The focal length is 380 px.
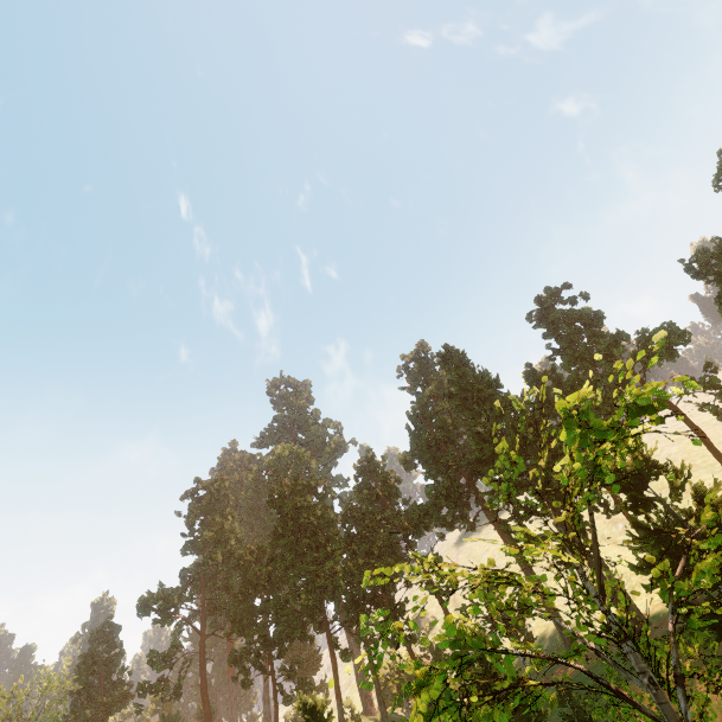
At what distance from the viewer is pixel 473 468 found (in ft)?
131

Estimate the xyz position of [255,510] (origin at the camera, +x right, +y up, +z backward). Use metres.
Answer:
(-18.28, -26.10, -65.34)

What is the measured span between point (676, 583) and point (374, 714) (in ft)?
172

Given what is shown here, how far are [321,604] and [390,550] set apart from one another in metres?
9.86

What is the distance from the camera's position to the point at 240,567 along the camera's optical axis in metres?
48.1

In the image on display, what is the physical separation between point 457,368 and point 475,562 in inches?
2081

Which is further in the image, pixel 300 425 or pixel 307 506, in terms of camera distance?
pixel 300 425

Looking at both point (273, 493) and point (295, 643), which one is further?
point (295, 643)

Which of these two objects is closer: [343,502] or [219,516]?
[219,516]

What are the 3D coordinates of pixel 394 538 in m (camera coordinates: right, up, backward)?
(4.07, -22.10, -46.24)

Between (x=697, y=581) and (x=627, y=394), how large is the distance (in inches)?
249

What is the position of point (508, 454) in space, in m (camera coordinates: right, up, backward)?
(5.51, -3.57, -14.08)

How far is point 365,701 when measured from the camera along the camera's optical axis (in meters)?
46.1

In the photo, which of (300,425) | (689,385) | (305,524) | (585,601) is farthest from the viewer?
(300,425)

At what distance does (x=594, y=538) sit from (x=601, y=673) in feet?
96.2

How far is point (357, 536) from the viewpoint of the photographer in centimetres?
4569

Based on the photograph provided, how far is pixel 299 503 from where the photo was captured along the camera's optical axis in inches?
1702

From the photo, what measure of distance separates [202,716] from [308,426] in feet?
139

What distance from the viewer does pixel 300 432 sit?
78.3 meters

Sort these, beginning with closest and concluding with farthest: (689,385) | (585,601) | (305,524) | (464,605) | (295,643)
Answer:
1. (689,385)
2. (585,601)
3. (464,605)
4. (305,524)
5. (295,643)

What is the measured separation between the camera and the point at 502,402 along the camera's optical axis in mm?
40025

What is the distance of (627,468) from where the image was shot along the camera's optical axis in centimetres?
1862

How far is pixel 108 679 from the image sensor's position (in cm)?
4923
